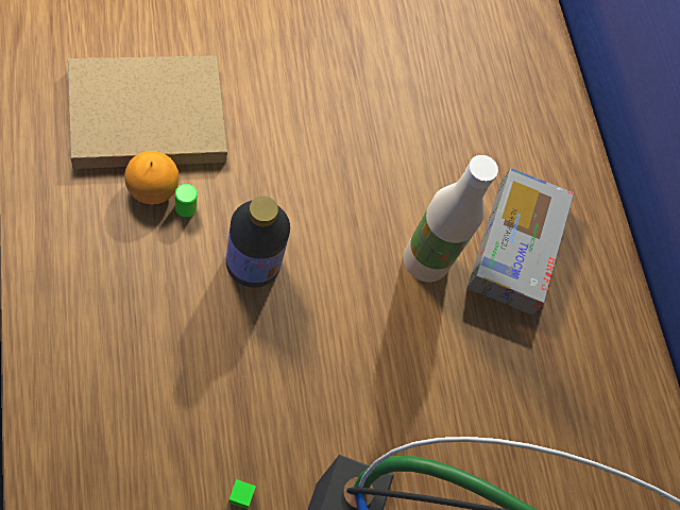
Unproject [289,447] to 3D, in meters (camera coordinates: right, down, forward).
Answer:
(-0.056, 0.213, 0.997)

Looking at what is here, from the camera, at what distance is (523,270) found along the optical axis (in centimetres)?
108.9

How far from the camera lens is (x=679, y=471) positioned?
106.1cm

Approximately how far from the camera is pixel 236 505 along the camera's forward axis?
96.1cm

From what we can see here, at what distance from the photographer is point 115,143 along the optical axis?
3.559 ft

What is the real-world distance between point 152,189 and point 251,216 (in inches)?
6.23

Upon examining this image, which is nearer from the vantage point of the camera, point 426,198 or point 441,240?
point 441,240

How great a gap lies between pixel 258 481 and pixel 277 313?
0.639 feet

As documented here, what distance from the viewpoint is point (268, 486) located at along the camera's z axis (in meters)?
0.98

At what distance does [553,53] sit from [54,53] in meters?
0.68

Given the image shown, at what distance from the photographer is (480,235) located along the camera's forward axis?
114.7 centimetres

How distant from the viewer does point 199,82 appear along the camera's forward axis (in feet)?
3.74

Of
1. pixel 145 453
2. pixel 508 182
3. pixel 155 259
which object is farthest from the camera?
pixel 508 182

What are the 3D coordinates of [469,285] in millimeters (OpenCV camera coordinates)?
(158, 37, 1104)

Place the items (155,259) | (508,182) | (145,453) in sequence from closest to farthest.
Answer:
1. (145,453)
2. (155,259)
3. (508,182)

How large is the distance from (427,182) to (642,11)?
0.36 meters

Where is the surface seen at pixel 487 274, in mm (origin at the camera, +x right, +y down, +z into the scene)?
(176, 23, 1078)

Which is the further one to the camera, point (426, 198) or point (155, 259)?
point (426, 198)

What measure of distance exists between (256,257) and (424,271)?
21.5 centimetres

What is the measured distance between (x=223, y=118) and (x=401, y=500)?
0.51m

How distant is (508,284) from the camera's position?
1.08m

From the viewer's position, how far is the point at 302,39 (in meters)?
1.23

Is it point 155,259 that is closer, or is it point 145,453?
point 145,453
